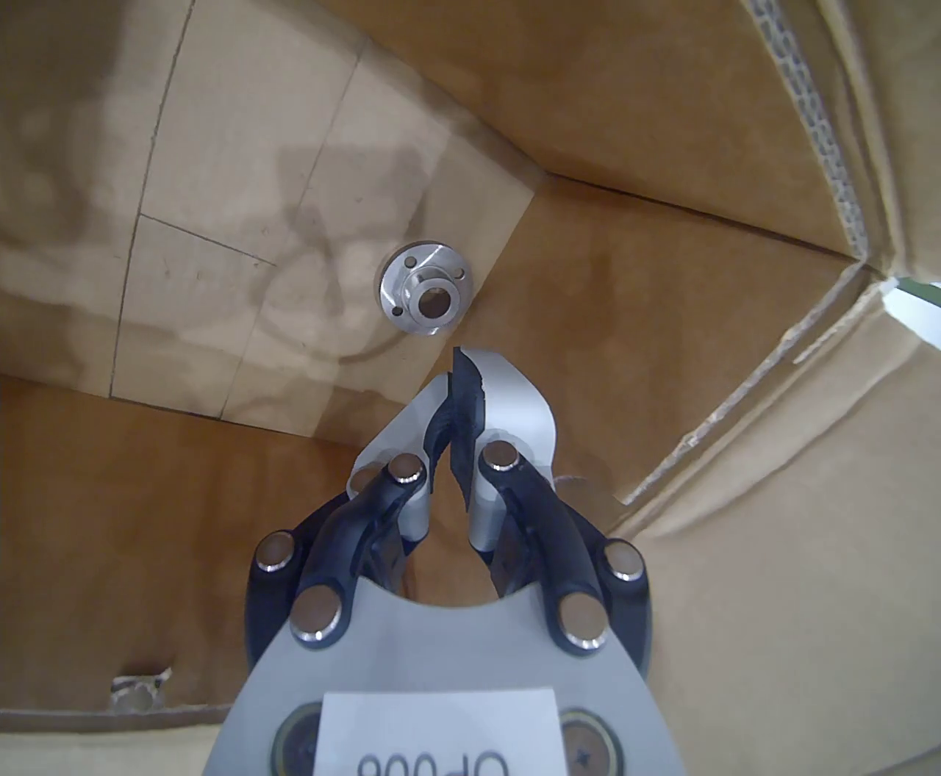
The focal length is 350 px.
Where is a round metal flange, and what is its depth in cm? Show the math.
Location: (426, 284)
Edge pixels: (391, 320), (458, 254)
Apparent span = √((458 - 391)² + (320 - 254)²) = 94 px
Real span ≈ 5.4 cm
Depth = focal length · real span / apparent span = 350 · 5.4 / 94 = 20.1 cm
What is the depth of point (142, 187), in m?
0.148
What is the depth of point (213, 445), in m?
0.210
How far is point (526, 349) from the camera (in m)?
0.176
